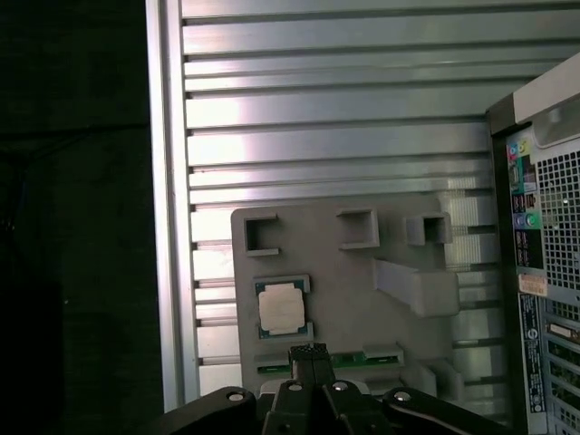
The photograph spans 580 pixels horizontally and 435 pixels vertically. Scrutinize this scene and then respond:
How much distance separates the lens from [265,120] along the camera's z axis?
0.38 m

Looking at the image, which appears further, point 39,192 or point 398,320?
point 39,192

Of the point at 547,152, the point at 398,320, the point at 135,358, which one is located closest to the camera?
the point at 547,152

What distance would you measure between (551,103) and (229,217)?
11.81 inches

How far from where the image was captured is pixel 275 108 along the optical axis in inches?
14.98

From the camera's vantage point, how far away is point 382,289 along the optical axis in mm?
348

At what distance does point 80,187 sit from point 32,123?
27.2cm

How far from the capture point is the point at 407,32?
1.264 ft

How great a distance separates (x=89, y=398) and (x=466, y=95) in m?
1.37

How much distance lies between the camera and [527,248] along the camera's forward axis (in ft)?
1.13

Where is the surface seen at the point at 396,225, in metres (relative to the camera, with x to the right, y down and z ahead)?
(0.112, 0.004, 0.373)

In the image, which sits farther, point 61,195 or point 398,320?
point 61,195

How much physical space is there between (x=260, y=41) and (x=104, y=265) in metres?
1.06

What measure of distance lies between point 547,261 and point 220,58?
14.84 inches

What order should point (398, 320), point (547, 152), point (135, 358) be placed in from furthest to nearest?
point (135, 358) → point (398, 320) → point (547, 152)

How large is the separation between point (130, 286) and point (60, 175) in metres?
0.45

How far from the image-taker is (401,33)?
385 mm

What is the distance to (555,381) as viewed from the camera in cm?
34.3

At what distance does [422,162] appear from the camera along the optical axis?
381mm

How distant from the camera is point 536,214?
329 mm

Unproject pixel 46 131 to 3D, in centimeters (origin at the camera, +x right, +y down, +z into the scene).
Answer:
(-78.5, -29.1, 115.6)

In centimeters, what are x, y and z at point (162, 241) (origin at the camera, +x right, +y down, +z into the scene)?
(-13.0, 2.1, 37.3)

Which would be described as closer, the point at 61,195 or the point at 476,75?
the point at 476,75
